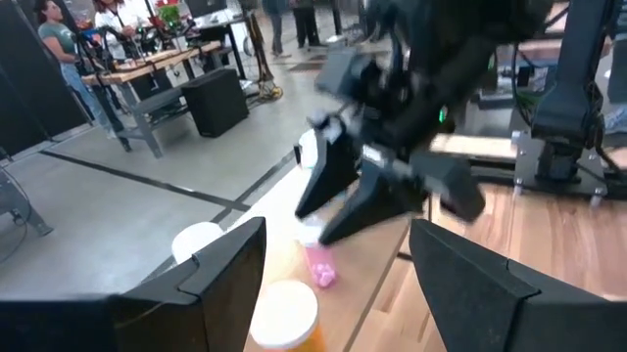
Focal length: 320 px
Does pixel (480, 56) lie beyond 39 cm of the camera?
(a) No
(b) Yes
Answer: a
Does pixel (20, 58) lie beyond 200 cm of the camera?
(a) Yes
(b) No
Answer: a
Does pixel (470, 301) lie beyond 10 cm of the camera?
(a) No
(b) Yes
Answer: a
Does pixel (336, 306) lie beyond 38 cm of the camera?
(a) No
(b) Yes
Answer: a
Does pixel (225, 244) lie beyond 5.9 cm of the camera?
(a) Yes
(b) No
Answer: a
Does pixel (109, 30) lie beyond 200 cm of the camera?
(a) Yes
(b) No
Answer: a
